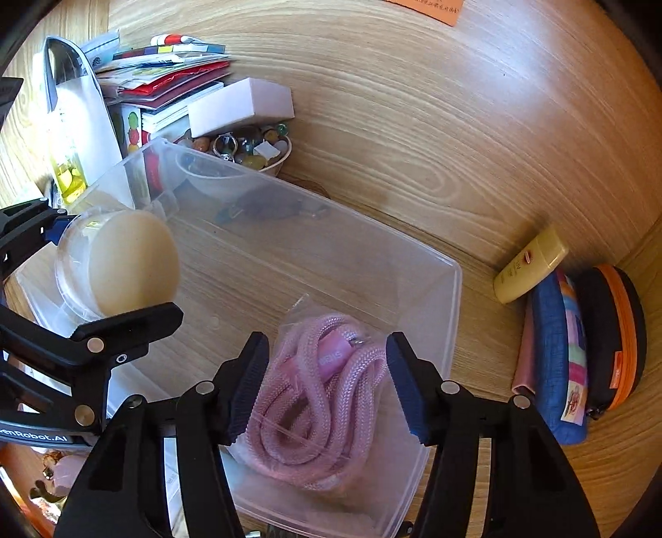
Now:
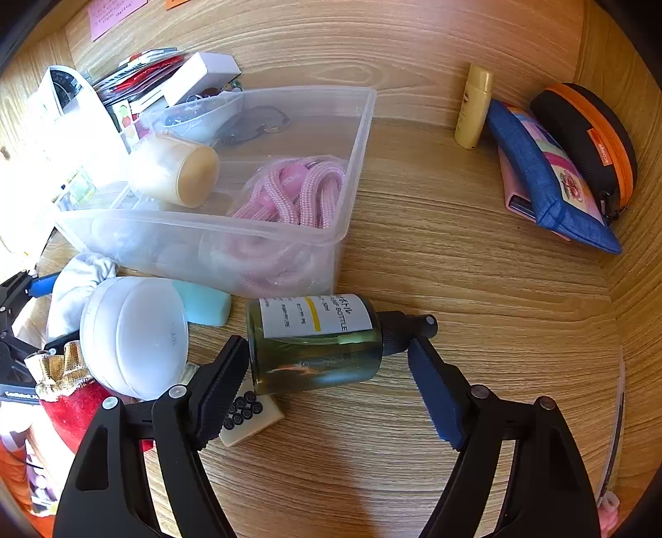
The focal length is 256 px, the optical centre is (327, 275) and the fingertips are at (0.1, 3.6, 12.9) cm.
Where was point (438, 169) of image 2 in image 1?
[469, 336]
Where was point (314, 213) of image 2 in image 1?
[349, 417]
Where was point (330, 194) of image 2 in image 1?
[368, 388]
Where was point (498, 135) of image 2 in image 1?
[538, 314]
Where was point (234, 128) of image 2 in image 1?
[264, 197]
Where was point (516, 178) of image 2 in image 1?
[533, 370]
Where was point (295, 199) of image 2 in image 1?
[329, 384]
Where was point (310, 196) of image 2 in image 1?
[349, 395]
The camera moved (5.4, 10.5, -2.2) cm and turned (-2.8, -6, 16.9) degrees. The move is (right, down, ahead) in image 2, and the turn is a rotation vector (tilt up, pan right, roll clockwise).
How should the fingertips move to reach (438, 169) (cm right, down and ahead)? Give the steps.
In image 1: (469, 336)
Lens distortion: too large to triangulate
Estimated depth ≈ 21.5 cm
Right of the camera ≈ 10.7 cm
Down from the camera ≈ -10.2 cm
Offset = (right, down, depth) − fingertips = (10.7, -10.2, 21.5) − (0.1, 3.6, 12.9) = (10.6, -13.8, 8.6) cm
Between the fingers? no
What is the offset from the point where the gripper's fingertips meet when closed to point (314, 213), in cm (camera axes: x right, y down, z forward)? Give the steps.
In image 1: (349, 417)
Lens distortion: too large to triangulate
Estimated depth ≈ 15.2 cm
Right of the camera = (x − centre x) × depth / focal length = (314 − 327) × 15.2 / 256 = -0.8 cm
Down from the camera = (y − centre y) × depth / focal length = (213 − 275) × 15.2 / 256 = -3.7 cm
Offset = (right, down, depth) − fingertips = (-0.8, -3.7, 15.2) − (0.1, 3.6, 12.9) = (-0.9, -7.3, 2.3) cm
Between the fingers? no
